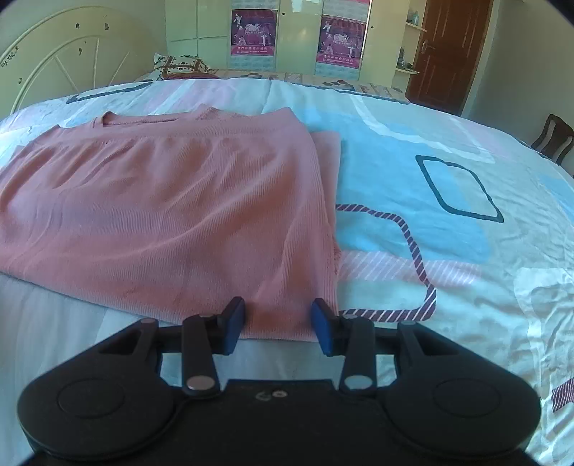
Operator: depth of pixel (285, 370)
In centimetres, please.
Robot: I'd estimate 13.2 centimetres.
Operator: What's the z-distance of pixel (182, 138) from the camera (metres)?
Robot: Somewhere near 0.255 metres.
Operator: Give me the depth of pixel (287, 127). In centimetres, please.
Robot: 27.5 centimetres or so.
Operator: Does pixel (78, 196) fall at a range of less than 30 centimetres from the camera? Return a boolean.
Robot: true
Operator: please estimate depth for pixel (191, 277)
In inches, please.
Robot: Depth: 6.1 inches.
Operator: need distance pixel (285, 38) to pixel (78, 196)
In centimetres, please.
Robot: Around 227.2 centimetres.
